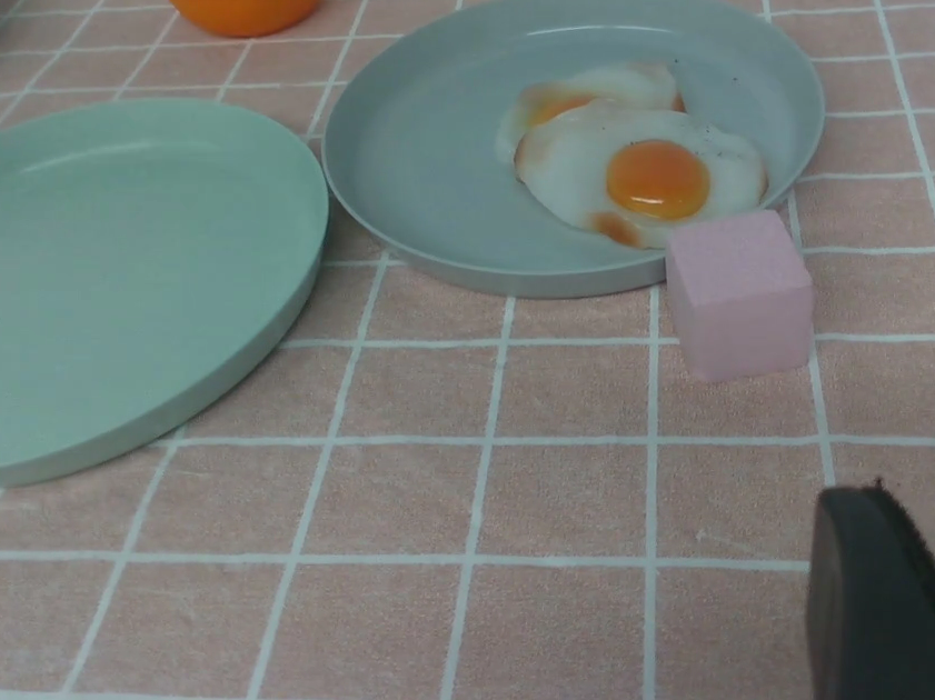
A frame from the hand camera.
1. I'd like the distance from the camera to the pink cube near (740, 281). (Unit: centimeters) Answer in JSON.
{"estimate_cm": 28.1}
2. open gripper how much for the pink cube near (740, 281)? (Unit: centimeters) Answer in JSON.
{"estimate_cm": 4.1}
